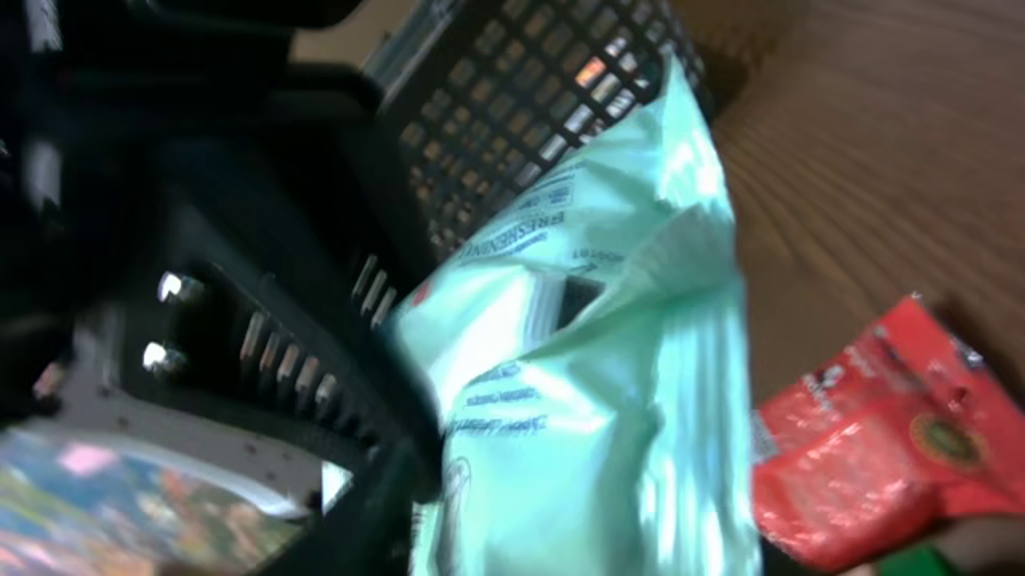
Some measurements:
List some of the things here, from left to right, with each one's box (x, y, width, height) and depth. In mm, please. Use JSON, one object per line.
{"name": "black plastic basket", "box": [367, 0, 344, 258], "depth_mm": 473}
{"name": "red snack packet", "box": [754, 298, 271, 273], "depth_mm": 251}

